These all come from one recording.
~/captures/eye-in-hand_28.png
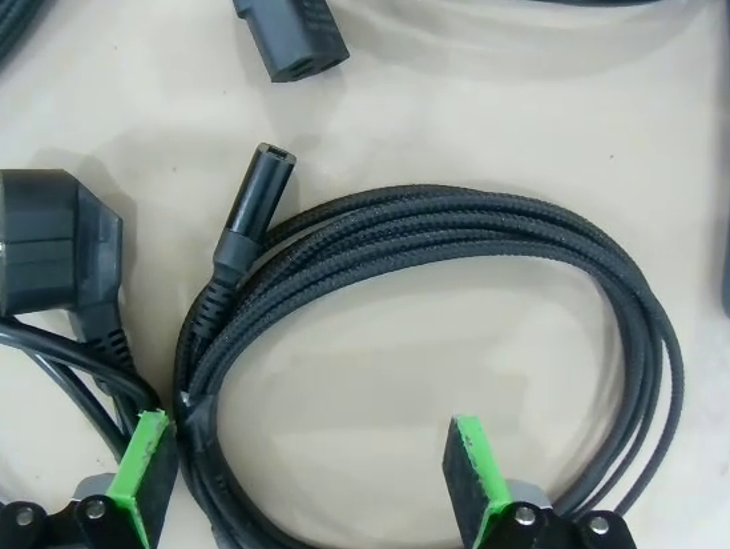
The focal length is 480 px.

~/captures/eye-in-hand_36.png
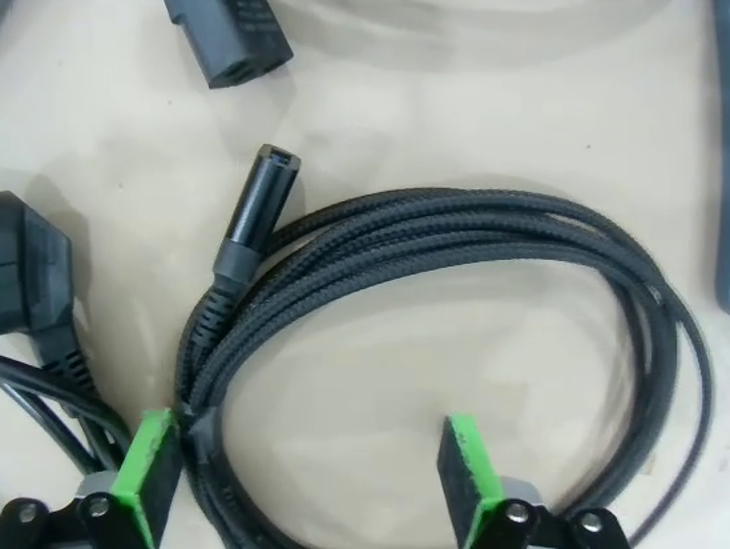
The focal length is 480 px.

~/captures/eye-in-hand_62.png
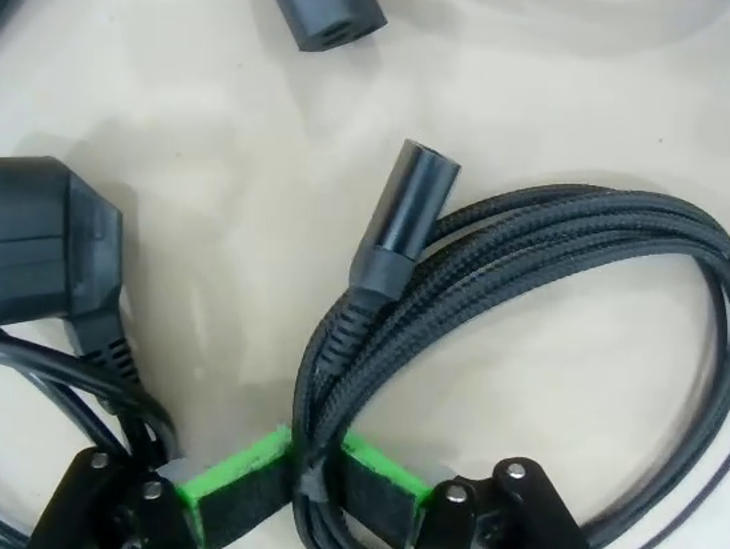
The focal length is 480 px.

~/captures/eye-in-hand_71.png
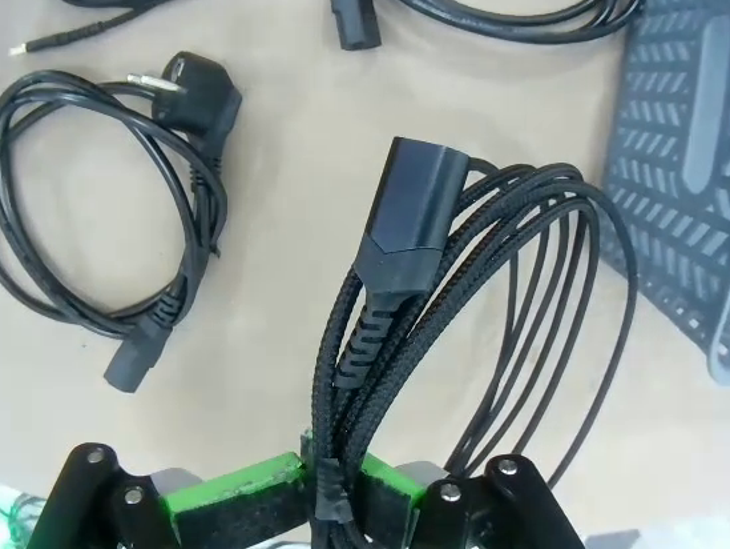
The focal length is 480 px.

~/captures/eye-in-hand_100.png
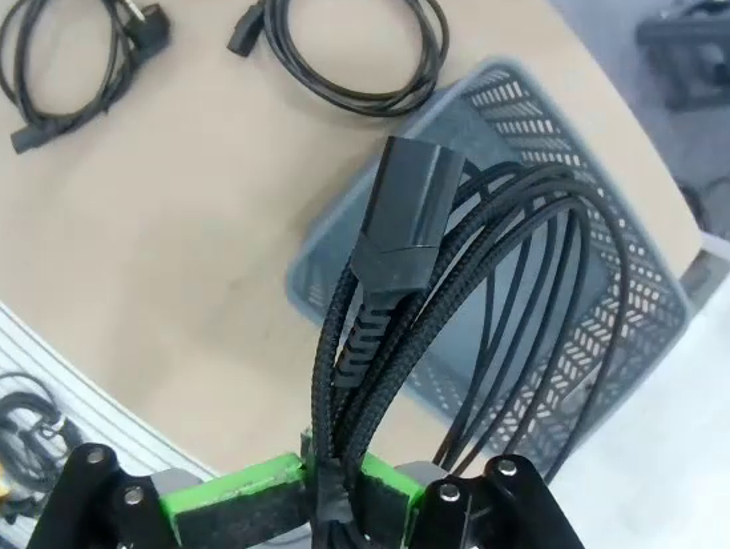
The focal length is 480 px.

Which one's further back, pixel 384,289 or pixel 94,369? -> I'd go with pixel 94,369.
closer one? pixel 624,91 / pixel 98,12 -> It's pixel 98,12.
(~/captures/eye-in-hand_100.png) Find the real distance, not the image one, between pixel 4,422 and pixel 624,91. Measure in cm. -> ~175.8 cm
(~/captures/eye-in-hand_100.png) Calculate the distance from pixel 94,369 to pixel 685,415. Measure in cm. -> 160.0 cm or so.
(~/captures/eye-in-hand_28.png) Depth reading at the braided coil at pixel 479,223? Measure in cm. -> Its depth is about 12.2 cm.
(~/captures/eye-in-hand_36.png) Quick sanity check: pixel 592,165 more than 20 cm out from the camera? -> No
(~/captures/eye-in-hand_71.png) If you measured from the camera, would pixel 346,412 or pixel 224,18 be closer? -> I'd say pixel 346,412.
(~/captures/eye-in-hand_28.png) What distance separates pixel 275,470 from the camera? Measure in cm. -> 15.8 cm.
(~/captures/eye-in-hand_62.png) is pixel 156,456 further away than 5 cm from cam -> Yes
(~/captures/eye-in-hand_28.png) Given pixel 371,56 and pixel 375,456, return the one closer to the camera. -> Going with pixel 371,56.
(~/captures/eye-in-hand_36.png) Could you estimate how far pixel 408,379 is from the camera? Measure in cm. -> Approximately 14.2 cm.
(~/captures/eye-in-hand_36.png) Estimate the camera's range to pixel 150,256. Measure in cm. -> Roughly 12.3 cm from the viewpoint.
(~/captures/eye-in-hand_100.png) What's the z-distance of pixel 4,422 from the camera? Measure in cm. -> 59.5 cm from the camera.
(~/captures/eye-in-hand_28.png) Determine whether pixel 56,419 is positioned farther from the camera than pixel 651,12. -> Yes
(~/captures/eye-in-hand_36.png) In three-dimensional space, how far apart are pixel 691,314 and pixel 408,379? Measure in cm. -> I get 10.7 cm.
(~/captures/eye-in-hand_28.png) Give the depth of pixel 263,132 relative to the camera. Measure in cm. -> I'd estimate 12.4 cm.
